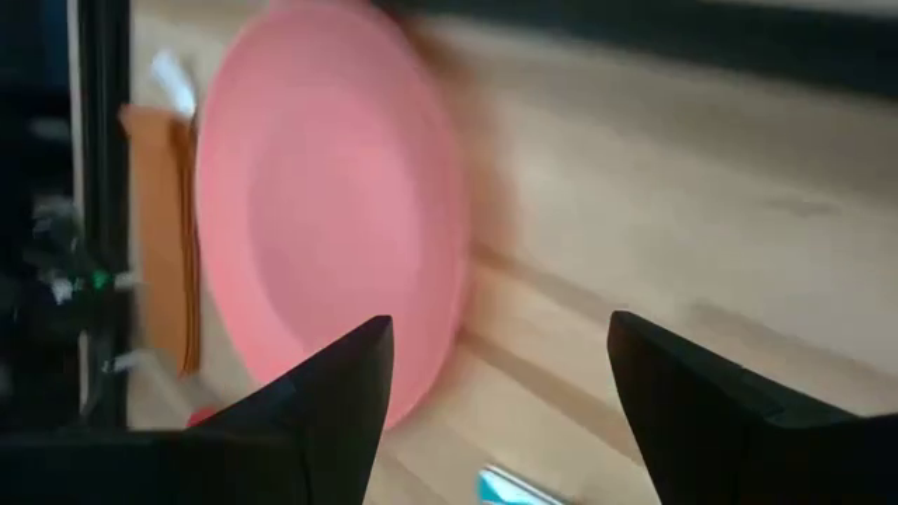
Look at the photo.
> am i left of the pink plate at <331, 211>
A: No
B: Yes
A
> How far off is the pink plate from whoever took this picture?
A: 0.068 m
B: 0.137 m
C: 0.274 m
C
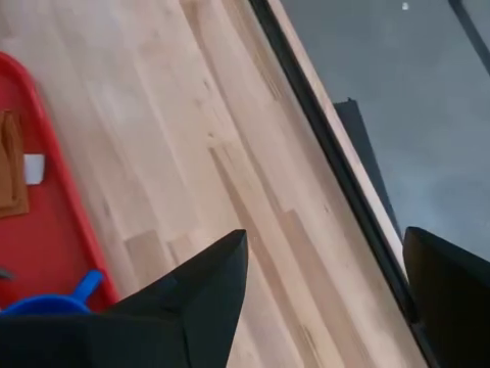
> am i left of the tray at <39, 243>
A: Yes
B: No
B
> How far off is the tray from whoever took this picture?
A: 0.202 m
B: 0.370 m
B
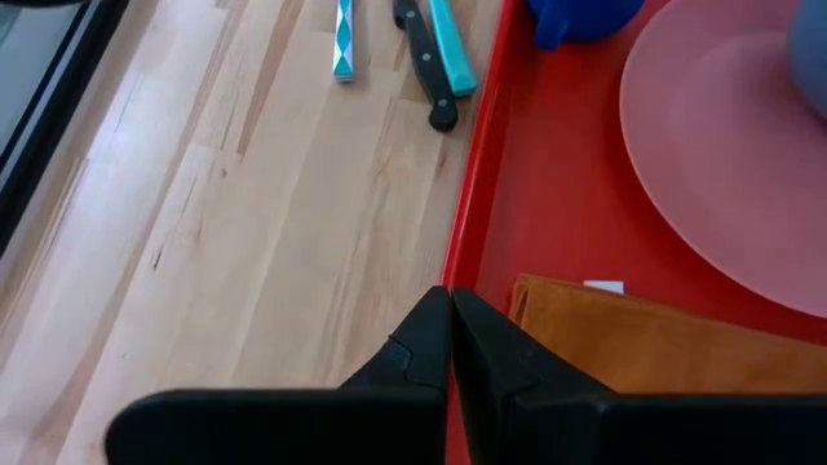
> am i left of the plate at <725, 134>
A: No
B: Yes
B
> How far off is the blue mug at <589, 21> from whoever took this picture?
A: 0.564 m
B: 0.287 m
B
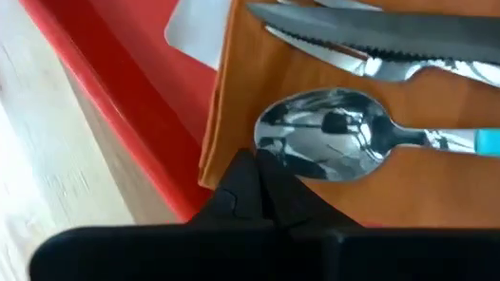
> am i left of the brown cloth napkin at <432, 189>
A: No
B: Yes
B
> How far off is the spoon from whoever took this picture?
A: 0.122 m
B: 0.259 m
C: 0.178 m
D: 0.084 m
A
